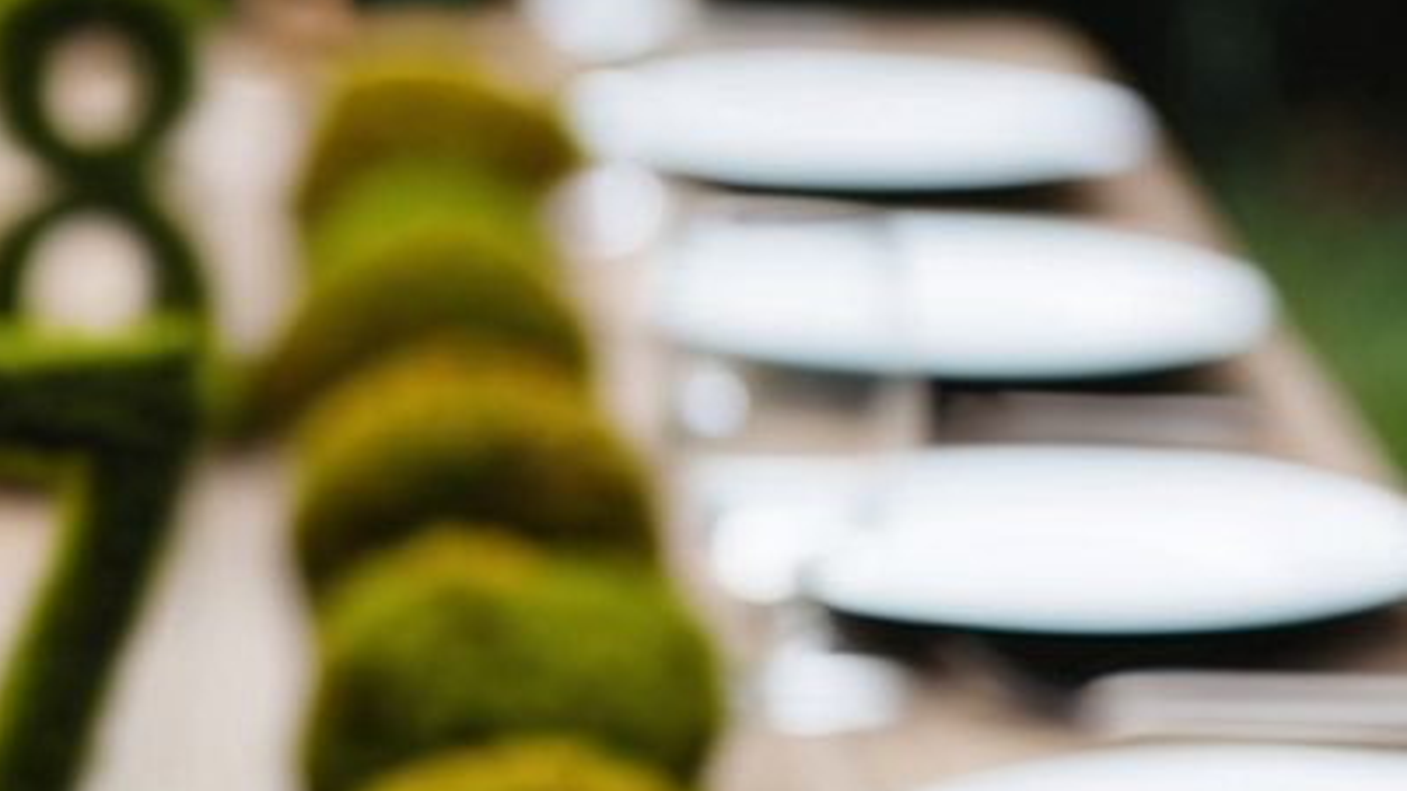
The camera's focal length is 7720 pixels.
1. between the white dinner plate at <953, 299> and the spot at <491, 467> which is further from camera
white dinner plate at <953, 299>
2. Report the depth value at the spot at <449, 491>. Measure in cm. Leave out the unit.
244.2
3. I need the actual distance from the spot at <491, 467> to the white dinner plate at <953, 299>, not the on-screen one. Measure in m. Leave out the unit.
0.523
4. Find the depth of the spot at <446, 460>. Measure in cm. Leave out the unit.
244.2
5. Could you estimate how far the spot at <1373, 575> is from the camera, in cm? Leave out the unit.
251.8
